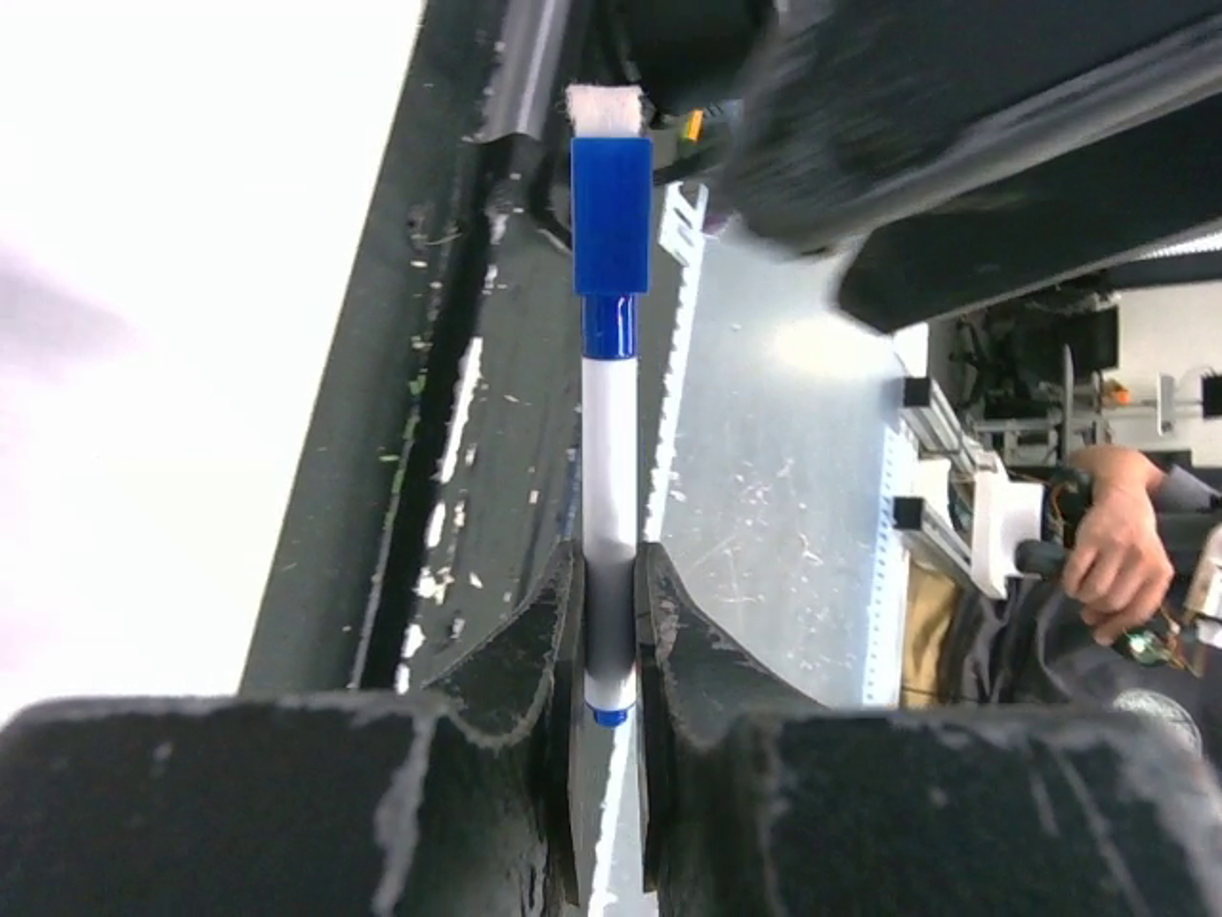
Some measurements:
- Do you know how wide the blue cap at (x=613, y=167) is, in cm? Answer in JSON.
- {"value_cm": 1.1}
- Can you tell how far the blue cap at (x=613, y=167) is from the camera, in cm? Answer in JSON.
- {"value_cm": 10.6}
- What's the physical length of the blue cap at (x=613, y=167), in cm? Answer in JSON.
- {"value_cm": 2.2}
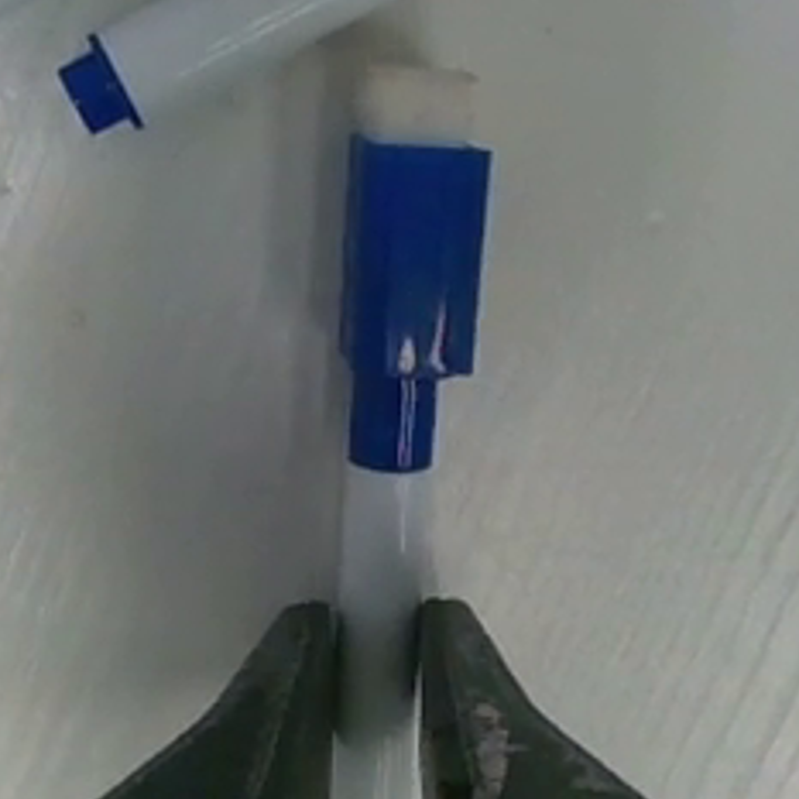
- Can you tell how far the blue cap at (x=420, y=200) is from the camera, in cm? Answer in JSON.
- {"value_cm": 13.0}
